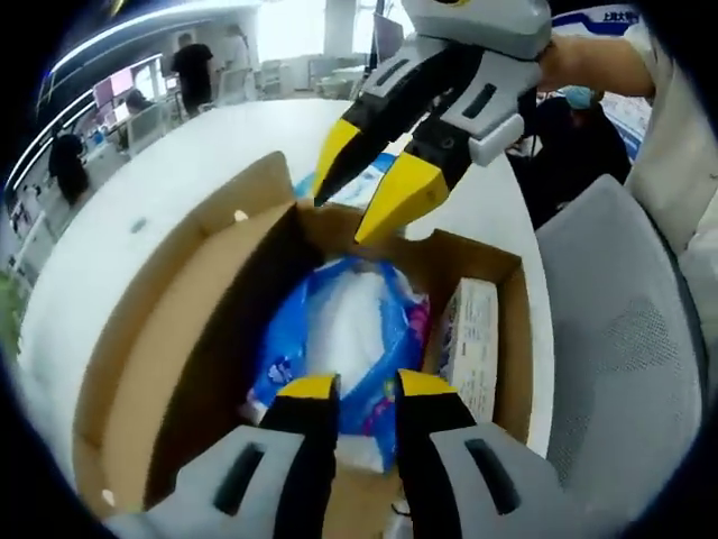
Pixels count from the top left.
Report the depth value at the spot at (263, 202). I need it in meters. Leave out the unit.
0.166
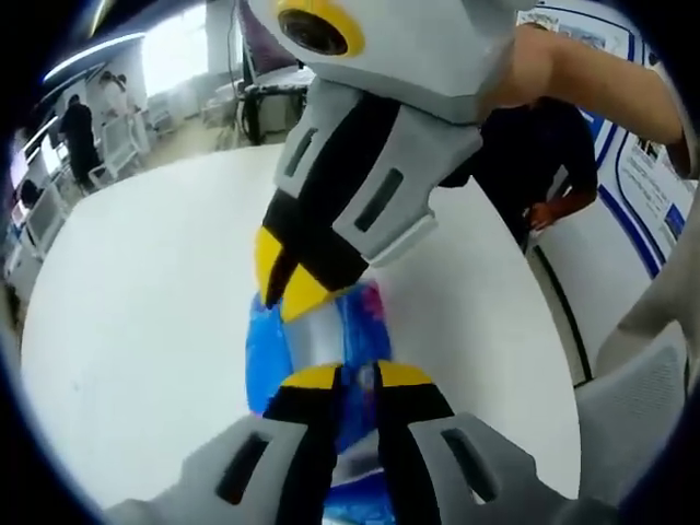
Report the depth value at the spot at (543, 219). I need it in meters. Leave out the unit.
0.569
